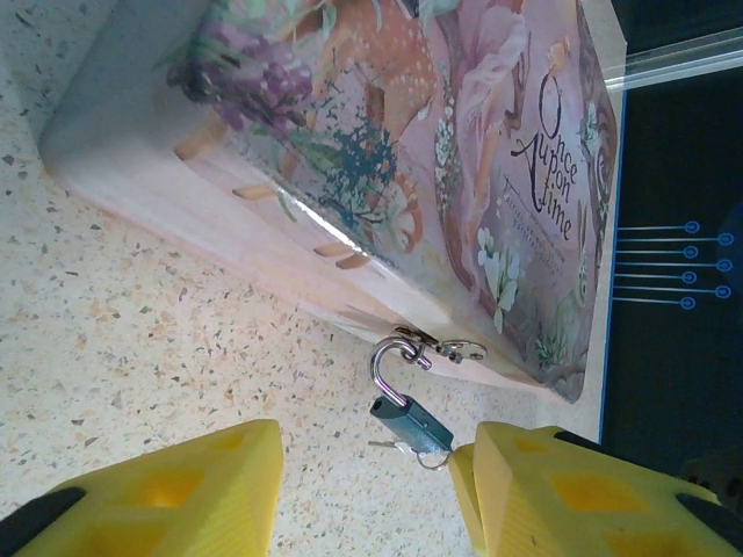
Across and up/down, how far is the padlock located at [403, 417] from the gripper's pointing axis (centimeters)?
right: 0.9 / down: 4.5

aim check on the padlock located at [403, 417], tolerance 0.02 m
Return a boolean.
false

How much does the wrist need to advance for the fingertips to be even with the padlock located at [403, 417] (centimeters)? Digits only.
5.4

